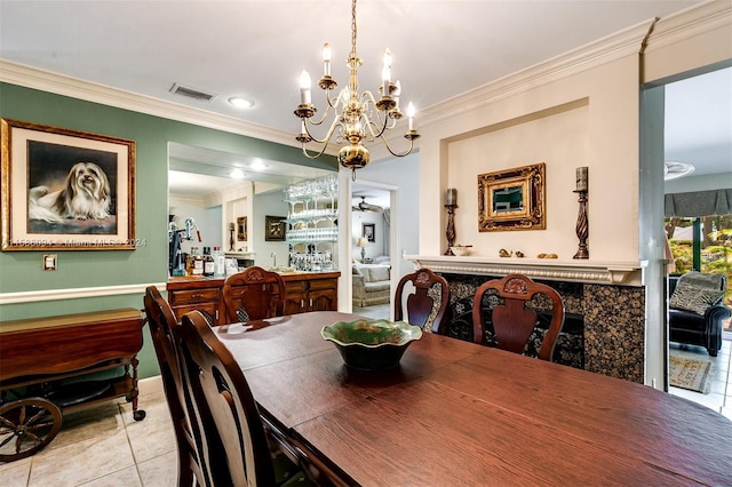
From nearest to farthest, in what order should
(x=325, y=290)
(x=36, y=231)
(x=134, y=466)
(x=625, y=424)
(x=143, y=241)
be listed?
(x=625, y=424) → (x=134, y=466) → (x=36, y=231) → (x=143, y=241) → (x=325, y=290)

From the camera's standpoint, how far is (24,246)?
249 cm

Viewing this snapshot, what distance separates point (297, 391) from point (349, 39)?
2.04 meters

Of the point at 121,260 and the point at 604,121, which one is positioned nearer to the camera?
the point at 604,121

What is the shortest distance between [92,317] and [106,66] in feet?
5.92

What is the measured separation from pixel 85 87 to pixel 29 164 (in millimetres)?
717

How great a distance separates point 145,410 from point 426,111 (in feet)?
11.4

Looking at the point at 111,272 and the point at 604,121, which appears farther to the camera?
the point at 111,272

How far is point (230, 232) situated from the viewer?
6.65 meters

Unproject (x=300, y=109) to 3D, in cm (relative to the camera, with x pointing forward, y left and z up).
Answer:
(156, 30, 61)

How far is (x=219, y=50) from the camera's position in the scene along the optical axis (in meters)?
2.28

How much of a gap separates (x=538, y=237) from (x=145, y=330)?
343 cm

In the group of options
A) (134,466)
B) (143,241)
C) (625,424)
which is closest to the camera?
(625,424)

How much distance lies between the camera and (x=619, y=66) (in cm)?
221

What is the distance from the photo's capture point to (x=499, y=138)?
3025mm

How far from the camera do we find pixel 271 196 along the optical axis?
6.27 meters

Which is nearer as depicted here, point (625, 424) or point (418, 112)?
point (625, 424)

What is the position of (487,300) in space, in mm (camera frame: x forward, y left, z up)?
(3045, -1078, -501)

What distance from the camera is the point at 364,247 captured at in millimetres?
10945

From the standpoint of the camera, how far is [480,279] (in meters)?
3.03

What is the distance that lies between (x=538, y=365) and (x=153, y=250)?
310cm

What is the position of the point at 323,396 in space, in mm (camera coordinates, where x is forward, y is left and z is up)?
(1103, 137, -489)

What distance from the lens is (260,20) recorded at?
1966 millimetres
